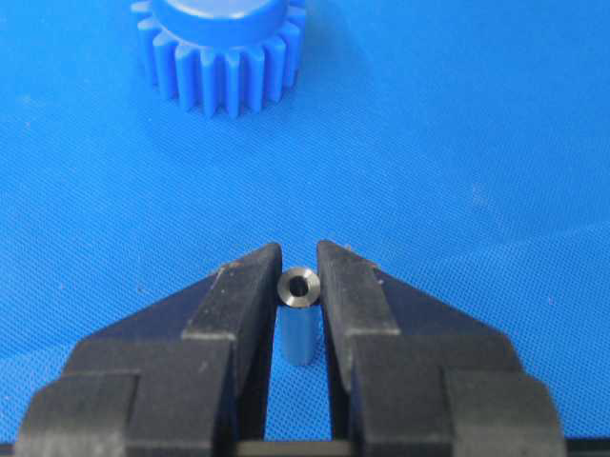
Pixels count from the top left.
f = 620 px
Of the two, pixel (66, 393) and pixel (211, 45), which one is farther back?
Pixel (211, 45)
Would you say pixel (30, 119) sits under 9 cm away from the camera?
No
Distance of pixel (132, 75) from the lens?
Roughly 24.4 cm
